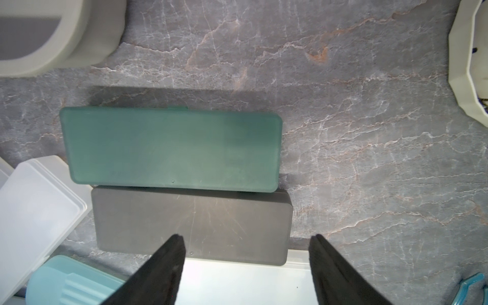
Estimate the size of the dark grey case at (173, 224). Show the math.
Actual size ≈ 18.9 cm
Edge pixels: (95, 223), (290, 227)
Size in pixels = √((290 - 95)² + (227 - 223)²) = 195 px
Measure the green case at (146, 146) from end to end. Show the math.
Actual size ≈ 18.8 cm
Edge pixels: (64, 143), (280, 152)
Size in pixels = √((280 - 64)² + (152 - 143)²) = 216 px
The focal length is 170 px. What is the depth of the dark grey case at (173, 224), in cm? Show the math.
Depth = focal length × actual size / size in pixels = 170 × 18.9 / 195 = 16.5 cm
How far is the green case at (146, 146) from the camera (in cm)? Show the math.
Depth = focal length × actual size / size in pixels = 170 × 18.8 / 216 = 14.8 cm
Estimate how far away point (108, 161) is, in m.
0.152
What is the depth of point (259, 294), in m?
0.213
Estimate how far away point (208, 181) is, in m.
0.155
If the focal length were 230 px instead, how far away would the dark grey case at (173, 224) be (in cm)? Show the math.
Depth = focal length × actual size / size in pixels = 230 × 18.9 / 195 = 22.3 cm
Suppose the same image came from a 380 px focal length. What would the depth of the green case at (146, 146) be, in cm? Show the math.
Depth = focal length × actual size / size in pixels = 380 × 18.8 / 216 = 33.1 cm
